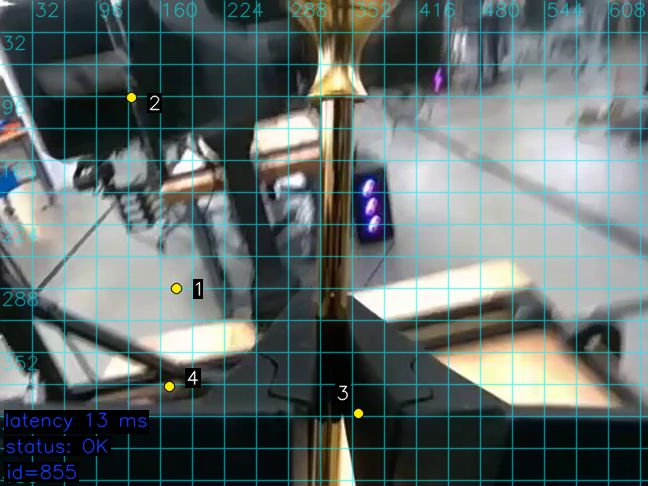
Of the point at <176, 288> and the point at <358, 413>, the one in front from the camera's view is the point at <358, 413>.
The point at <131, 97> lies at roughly 17 cm from the camera.
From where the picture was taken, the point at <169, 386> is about 66 cm away.
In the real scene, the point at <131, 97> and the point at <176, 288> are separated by 269 cm, point to point.
